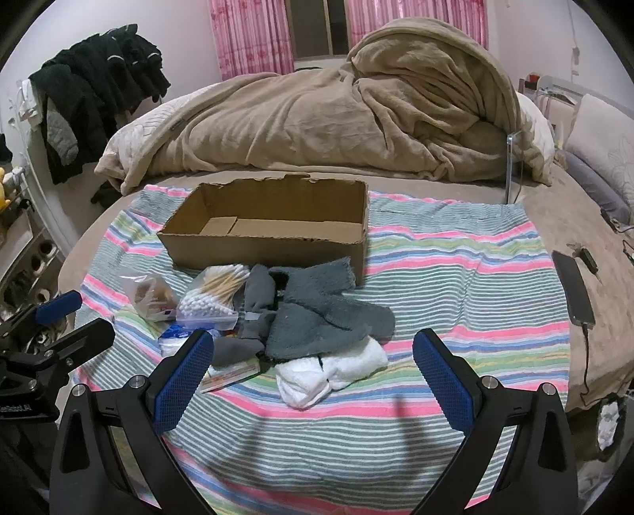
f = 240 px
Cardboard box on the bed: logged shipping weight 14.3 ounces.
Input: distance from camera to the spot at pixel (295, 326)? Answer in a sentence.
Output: The picture puts the spot at pixel (295, 326) at a depth of 20.9 centimeters.
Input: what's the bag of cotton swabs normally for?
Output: cleaning small areas, e.g. ears
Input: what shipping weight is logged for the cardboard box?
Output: It's logged at 14.3 ounces.
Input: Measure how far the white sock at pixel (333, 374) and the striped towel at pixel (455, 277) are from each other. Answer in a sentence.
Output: Measured point to point, the white sock at pixel (333, 374) and the striped towel at pixel (455, 277) are 17.5 centimeters apart.
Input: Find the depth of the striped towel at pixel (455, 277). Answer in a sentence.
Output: Seen from the camera, the striped towel at pixel (455, 277) lies at a depth of 24.5 centimeters.
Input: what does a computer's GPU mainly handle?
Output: graphics and parallel computation
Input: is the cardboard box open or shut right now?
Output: It's open at the top.
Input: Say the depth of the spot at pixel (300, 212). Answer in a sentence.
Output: From the viewpoint of this photo, the spot at pixel (300, 212) is 34.6 centimeters away.
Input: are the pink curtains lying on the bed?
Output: No, they're hanging by the window.
